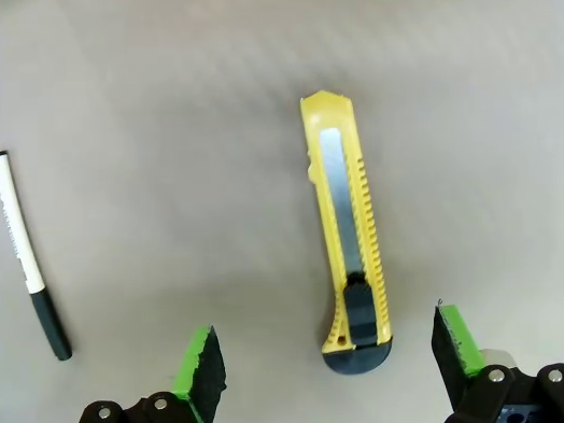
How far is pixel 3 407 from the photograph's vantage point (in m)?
0.257

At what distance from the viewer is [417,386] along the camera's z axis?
20.8cm

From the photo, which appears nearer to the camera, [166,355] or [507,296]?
[507,296]

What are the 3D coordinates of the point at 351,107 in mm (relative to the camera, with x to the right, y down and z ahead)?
(30, -46, 166)

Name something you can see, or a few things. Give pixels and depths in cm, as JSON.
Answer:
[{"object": "utility knife", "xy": [348, 233], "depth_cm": 17.8}]

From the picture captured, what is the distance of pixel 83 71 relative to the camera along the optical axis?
0.578 ft

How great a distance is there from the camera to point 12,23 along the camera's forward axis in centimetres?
17.1

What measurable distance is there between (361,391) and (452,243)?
0.336 feet

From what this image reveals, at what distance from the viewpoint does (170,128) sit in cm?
18.1

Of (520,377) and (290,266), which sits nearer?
(520,377)

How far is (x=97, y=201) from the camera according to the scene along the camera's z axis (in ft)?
0.637

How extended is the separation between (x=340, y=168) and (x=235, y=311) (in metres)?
0.094

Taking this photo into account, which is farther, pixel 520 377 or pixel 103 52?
pixel 103 52

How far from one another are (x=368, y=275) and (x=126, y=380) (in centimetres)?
17.0

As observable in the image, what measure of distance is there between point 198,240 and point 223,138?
0.053m

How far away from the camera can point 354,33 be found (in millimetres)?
162

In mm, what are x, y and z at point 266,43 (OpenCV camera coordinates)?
(-8, -76, 167)

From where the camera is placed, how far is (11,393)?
9.78 inches
